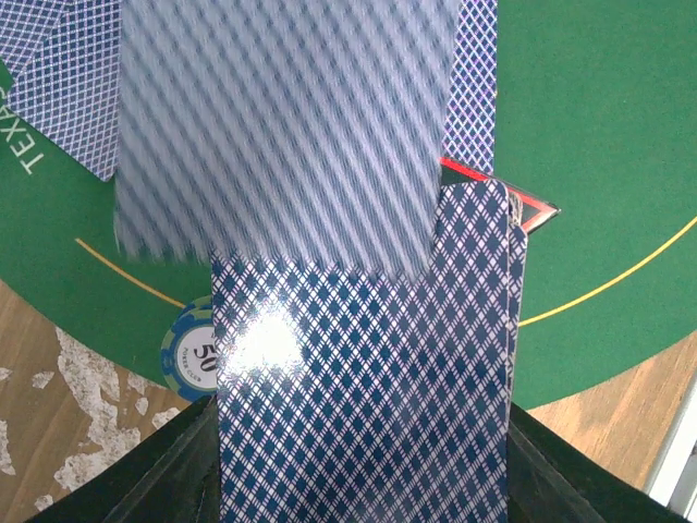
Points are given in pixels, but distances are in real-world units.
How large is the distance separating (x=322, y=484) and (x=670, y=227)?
18.7 centimetres

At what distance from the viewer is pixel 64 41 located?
18.6 cm

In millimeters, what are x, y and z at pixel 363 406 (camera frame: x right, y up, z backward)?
(3, -27, -82)

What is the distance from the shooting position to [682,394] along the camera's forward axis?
186 millimetres

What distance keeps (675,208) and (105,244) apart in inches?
9.93

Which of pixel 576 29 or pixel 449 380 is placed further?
pixel 576 29

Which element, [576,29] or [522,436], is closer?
[522,436]

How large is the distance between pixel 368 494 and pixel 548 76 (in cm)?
18.4

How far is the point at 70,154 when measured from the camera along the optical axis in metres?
0.185

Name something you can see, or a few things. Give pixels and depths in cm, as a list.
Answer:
- mat (588, 163): 18.5 cm
- deck (359, 361): 8.2 cm
- chip (187, 351): 17.7 cm

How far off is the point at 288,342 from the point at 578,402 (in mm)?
160

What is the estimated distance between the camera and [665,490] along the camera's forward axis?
186 millimetres

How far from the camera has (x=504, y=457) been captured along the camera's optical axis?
7.5 centimetres

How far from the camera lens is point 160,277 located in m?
0.189

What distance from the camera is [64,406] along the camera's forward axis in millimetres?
191

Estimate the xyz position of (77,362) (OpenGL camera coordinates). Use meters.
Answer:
(-0.122, -0.043, -0.191)

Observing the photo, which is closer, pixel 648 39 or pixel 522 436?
pixel 522 436

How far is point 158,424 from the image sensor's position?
0.190 metres
